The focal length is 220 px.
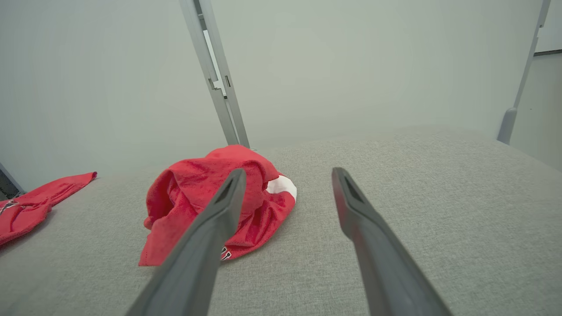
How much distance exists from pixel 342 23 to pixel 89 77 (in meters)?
0.811

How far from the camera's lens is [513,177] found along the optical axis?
27.0 centimetres

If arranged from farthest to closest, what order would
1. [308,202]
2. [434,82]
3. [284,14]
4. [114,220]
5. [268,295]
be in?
[434,82], [284,14], [114,220], [308,202], [268,295]

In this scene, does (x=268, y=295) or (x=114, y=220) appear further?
(x=114, y=220)

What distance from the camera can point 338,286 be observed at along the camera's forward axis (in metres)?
0.194

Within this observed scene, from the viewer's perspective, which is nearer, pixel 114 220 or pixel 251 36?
pixel 114 220

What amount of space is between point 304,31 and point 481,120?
0.677m

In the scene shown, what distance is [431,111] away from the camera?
2.369 ft

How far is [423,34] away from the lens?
618 millimetres

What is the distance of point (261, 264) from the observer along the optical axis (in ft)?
0.733

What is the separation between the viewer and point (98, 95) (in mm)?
711

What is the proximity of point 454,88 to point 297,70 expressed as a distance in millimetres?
510

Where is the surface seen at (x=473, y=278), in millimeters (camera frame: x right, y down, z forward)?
(163, 103, 177)

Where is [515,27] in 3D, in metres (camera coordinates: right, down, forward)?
(0.690, -0.384, 0.598)

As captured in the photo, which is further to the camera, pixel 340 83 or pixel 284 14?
pixel 340 83

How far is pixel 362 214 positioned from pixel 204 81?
72.1 cm

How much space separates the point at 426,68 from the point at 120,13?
92.6 cm

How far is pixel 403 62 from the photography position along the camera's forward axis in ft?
2.147

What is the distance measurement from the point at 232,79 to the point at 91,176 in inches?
18.13

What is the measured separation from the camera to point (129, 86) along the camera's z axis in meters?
0.697

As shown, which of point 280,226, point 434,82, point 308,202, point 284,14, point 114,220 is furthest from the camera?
point 434,82

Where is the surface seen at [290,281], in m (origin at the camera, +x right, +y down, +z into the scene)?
(0.009, 0.118, 0.204)

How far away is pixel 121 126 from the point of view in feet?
2.500
